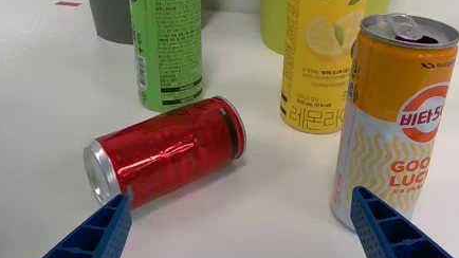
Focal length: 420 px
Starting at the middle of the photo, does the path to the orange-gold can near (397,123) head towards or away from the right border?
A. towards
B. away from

A

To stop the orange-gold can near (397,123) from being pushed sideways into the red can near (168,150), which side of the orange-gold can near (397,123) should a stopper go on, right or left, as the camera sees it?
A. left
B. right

A

